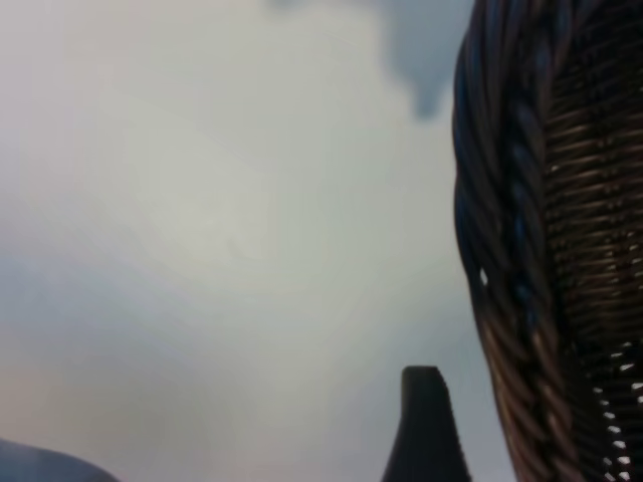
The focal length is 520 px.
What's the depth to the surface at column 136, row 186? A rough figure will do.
202 millimetres, roughly.
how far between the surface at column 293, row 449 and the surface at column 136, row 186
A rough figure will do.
My estimate is 143 millimetres.
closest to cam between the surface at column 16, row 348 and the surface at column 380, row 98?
The nearer one is the surface at column 380, row 98.
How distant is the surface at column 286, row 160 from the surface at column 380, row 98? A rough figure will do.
~42 millimetres
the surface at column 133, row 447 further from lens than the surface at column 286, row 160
yes
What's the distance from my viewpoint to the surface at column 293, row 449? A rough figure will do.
I'd estimate 249 millimetres.
